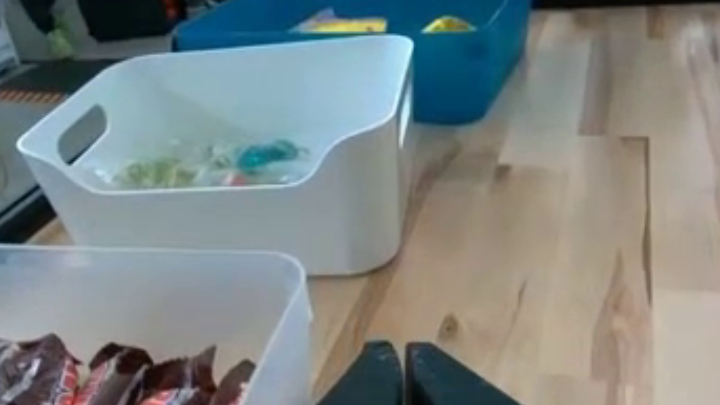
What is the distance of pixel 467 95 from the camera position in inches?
18.54

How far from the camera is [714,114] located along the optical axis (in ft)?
1.47

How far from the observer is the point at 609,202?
1.232 ft

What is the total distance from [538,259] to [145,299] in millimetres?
188

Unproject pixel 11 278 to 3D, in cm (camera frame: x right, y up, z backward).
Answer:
(-15.0, -3.3, -28.5)

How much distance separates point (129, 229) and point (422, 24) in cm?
38.4

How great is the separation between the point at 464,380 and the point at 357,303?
0.24 meters

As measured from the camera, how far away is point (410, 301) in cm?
32.4

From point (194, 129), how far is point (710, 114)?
1.105ft

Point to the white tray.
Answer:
[290, 183]

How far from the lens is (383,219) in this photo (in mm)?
334

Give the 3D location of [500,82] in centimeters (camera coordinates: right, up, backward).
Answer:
(10.3, 8.7, -51.2)

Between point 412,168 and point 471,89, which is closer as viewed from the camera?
point 412,168

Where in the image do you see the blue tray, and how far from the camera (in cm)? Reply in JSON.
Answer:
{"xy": [479, 38], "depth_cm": 44.8}

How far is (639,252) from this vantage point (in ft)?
1.09

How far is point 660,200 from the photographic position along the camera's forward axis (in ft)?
1.22

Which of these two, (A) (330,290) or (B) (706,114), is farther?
(B) (706,114)

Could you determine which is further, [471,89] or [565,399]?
[471,89]

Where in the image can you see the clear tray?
(145, 288)

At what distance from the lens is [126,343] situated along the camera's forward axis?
285 mm
